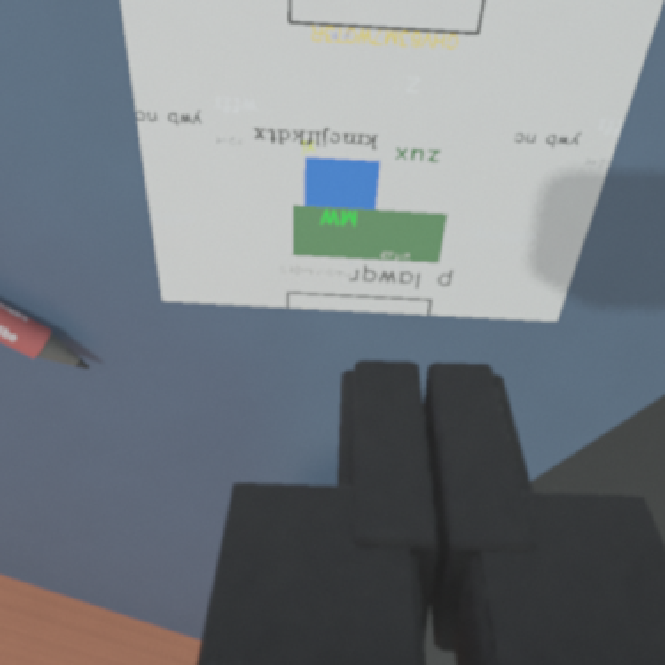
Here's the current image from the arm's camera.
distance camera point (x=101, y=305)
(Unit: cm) It's 36.8 cm away.
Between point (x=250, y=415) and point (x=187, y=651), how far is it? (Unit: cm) It's about 30.4 cm.
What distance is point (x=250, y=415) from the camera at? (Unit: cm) 42.5 cm, roughly.
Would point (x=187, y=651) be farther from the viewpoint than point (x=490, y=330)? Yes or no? yes
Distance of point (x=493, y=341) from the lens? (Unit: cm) I'd estimate 37.8 cm.
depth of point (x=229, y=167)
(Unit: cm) 30.9 cm.
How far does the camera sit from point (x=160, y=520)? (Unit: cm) About 50.5 cm from the camera.
